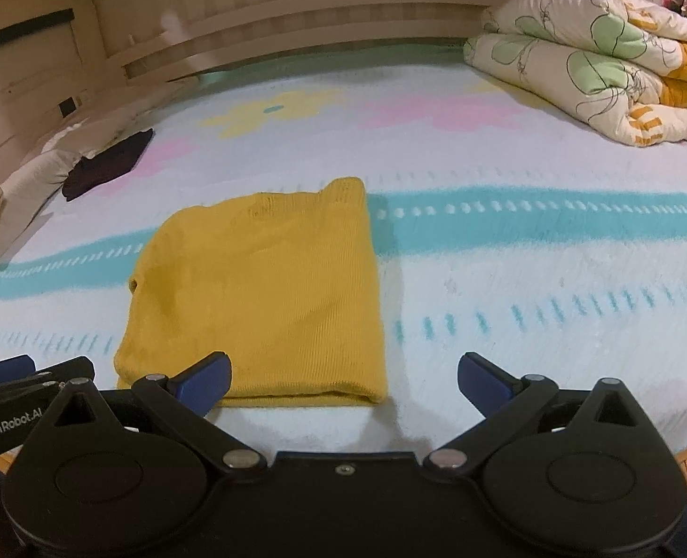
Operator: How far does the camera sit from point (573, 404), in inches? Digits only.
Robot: 2.9
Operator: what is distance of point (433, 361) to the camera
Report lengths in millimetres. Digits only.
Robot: 207
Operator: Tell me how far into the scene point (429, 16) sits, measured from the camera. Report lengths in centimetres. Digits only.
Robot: 96.6
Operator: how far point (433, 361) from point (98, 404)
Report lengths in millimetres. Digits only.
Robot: 183
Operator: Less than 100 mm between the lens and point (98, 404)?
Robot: Yes
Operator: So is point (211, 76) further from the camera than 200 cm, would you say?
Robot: No
